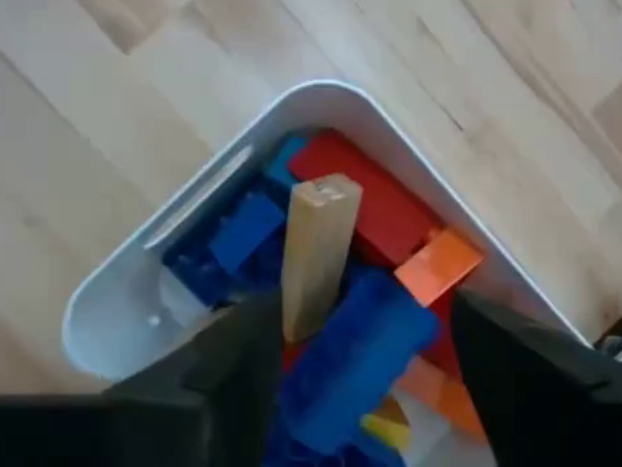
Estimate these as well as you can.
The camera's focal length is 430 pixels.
| forward reach from fingertips to the tan block at (321, 248) | 47 mm |
| the blue block at (357, 348) separation from fingertips | 55 mm |
| the tan block at (321, 248) horizontal side vs hand | Left |
